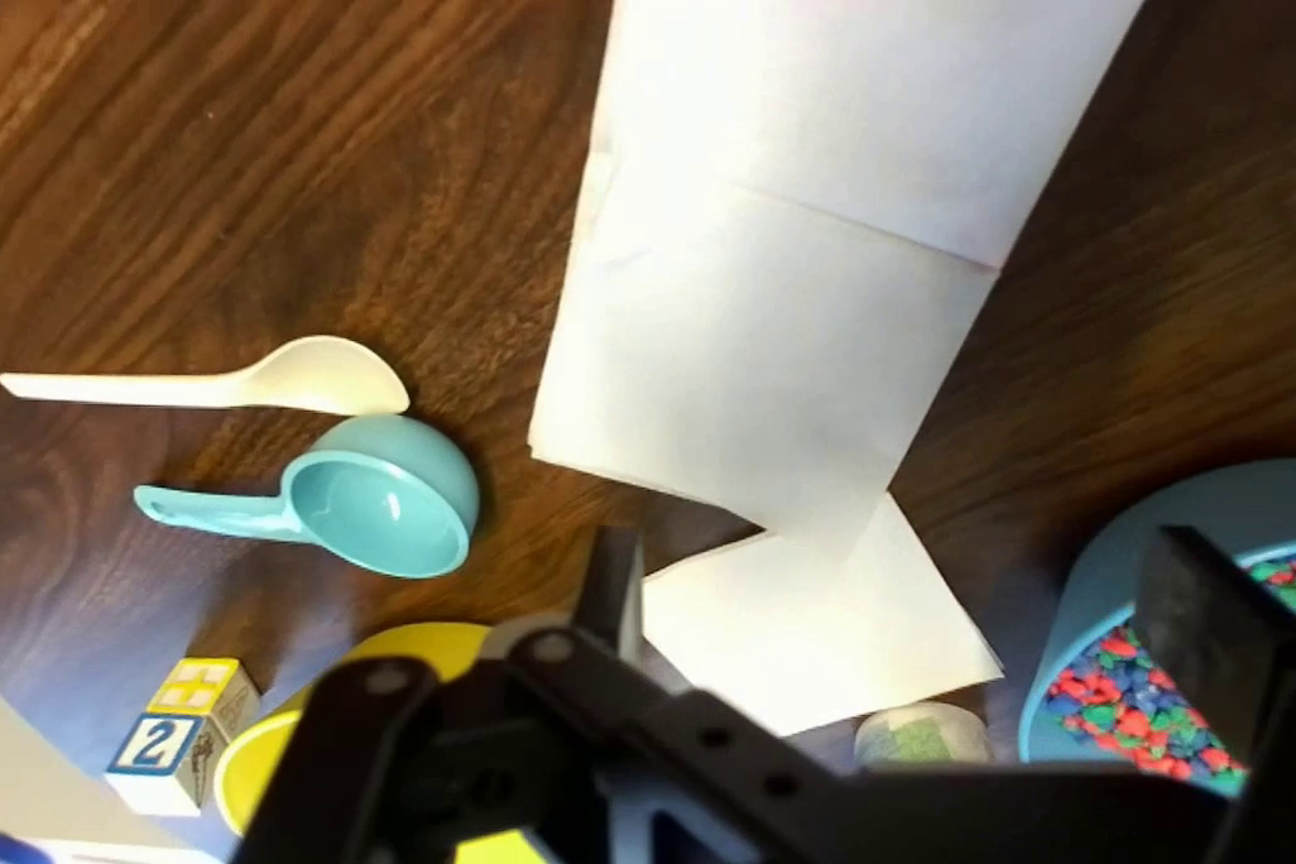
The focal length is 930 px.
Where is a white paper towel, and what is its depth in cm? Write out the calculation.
Position in the image: (821, 639)
Edge pixels: (678, 669), (945, 585)
Apparent size = √((945 − 678)² + (669 − 585)²) = 280 px
True size ≈ 12.2 cm
Distance = focal length × true size / apparent size = 930 × 12.2 / 280 = 40.5 cm
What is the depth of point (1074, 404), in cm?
29.7
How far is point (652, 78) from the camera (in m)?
0.239
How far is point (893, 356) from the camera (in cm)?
28.9
